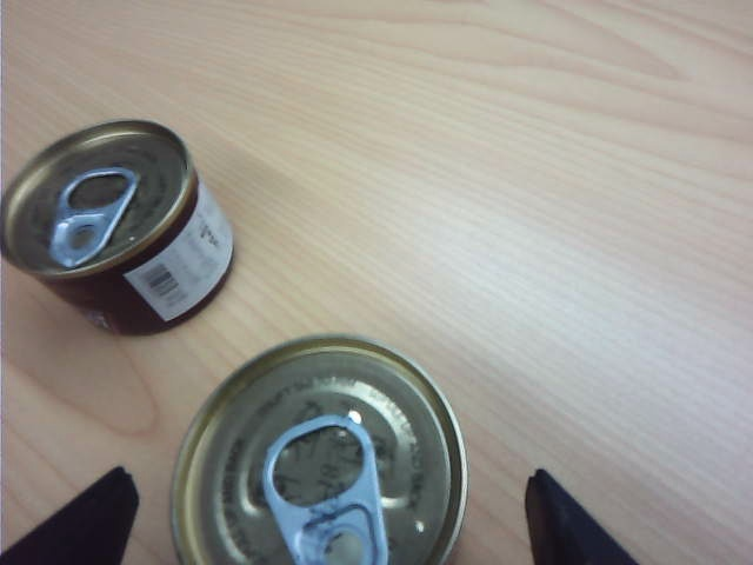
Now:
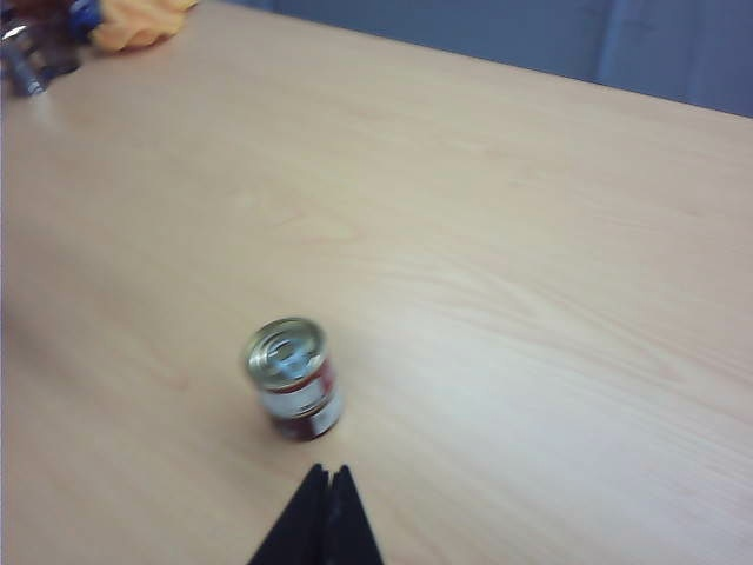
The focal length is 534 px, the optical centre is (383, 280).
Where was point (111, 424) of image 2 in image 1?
out of view
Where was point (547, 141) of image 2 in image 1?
out of view
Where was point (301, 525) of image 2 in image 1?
on the gripper
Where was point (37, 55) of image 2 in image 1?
out of view
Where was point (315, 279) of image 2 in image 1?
[220, 25]
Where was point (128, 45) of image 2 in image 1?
out of view
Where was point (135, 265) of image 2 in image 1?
out of view
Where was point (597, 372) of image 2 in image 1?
out of view
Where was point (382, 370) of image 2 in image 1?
[331, 186]
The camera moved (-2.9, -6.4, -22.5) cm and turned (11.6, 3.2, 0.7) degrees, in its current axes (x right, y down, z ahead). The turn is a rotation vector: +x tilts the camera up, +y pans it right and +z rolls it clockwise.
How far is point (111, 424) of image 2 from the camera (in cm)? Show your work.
Same point in image 1: out of view, so can't triangulate
Estimated depth ≈ 40.1 cm
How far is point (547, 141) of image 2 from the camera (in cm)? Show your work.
Same point in image 1: out of view, so can't triangulate
Estimated depth ≈ 60.9 cm
